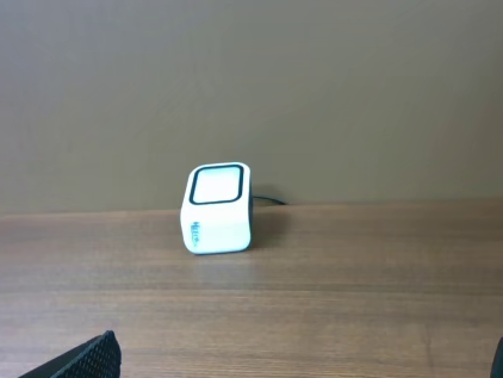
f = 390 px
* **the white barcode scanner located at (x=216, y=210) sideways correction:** 12 centimetres left
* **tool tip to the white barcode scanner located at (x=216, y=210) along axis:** 39 centimetres
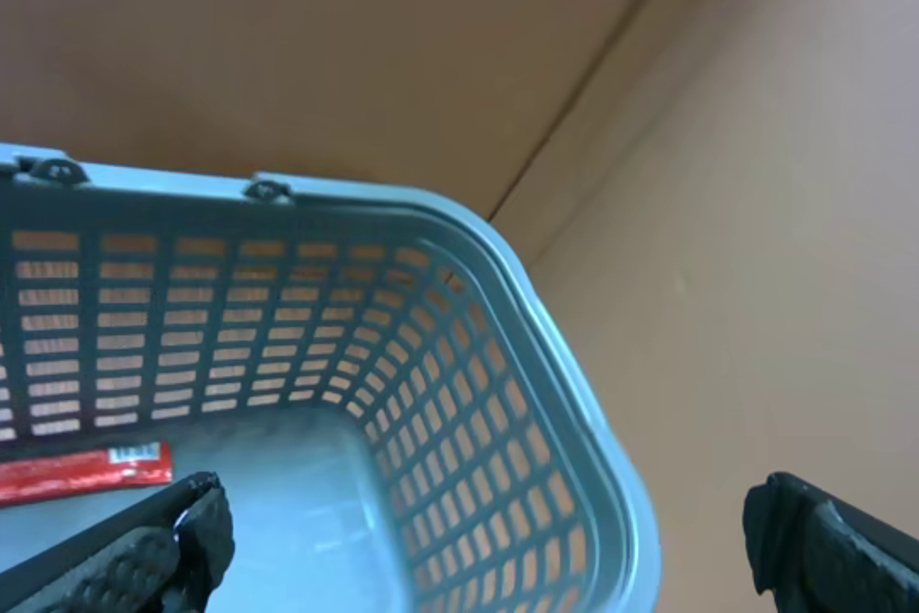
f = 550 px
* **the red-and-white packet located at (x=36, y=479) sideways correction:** 32 centimetres left
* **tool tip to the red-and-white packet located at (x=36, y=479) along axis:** 22 centimetres
